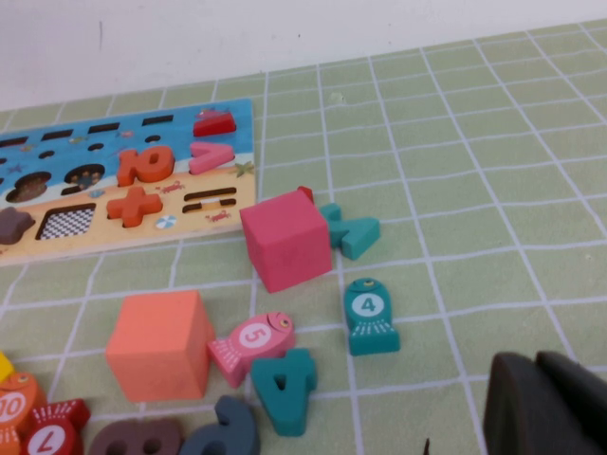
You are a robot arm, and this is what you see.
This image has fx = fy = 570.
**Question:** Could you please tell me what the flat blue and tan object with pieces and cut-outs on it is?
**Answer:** A children's puzzle board

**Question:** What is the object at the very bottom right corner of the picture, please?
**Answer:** A dark, blurry object, possibly part of the gripper

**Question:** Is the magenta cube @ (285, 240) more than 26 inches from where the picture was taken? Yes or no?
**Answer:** No.

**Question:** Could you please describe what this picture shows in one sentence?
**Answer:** A green tiled surface holds a colourful puzzle board, two cubes and a scattering of loose shaped and numbered pieces, with part of a dark object at the lower right edge.

